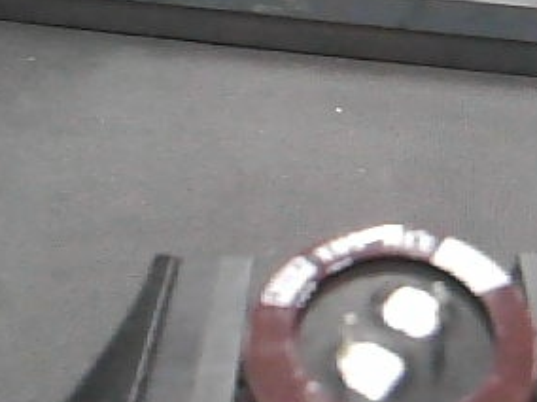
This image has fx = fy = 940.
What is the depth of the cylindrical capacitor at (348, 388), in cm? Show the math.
Actual span ≈ 2.6 cm
Endpoints: (248, 388), (534, 388)
Span in the image = 534 − 248 = 286 px
Distance = focal length × actual span / span in the image = 940 × 2.6 / 286 = 8.5 cm
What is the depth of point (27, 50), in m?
0.931
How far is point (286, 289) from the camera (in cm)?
9.4
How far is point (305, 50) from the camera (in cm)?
95.8
